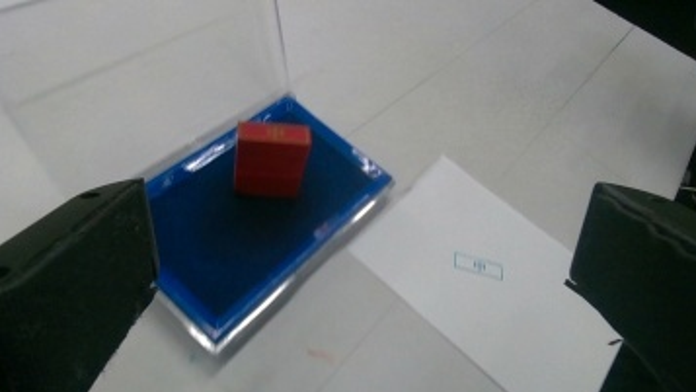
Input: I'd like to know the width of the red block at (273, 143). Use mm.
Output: 31 mm
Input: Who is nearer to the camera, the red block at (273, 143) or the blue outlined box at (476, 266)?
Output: the red block
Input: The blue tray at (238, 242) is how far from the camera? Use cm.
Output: 20.1 cm
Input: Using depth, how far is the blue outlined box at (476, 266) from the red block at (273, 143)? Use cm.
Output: 13.6 cm
